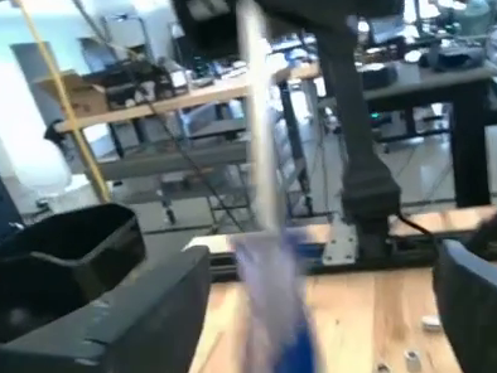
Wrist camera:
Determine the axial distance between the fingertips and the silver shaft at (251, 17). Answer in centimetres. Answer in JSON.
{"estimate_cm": 7.0}
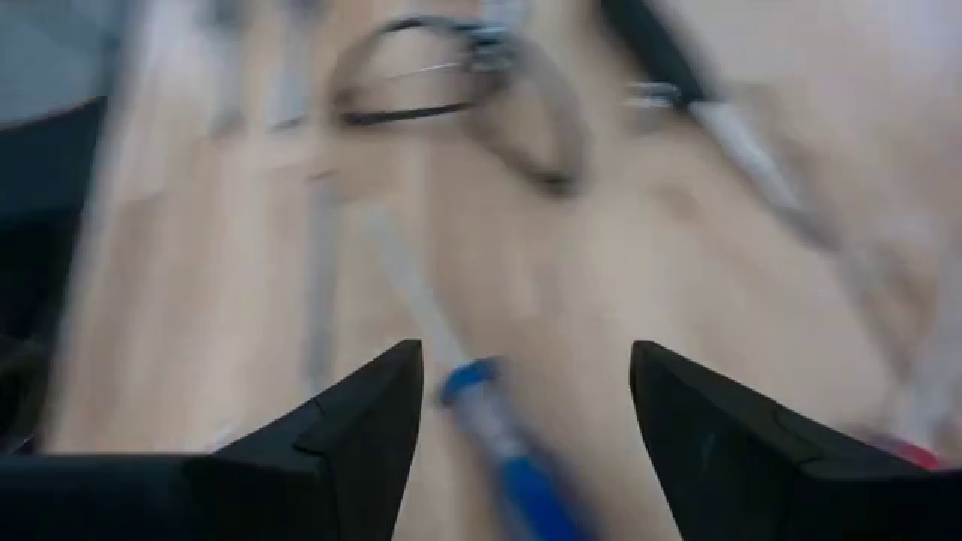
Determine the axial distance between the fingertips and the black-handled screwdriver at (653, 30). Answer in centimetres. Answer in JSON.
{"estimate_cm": 17.4}
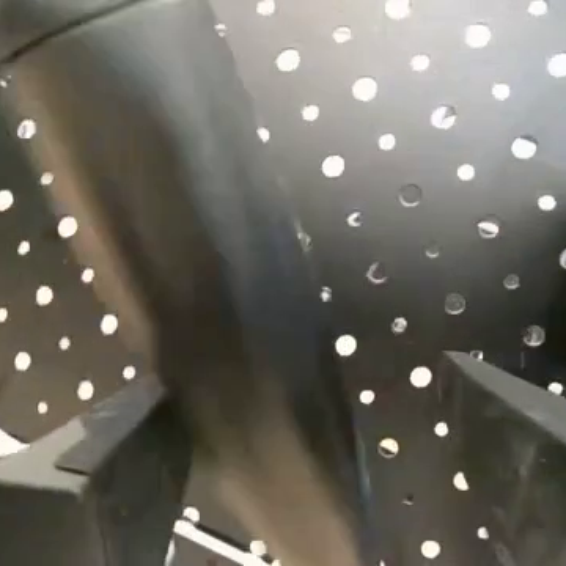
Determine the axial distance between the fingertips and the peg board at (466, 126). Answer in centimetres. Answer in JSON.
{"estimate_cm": 4.9}
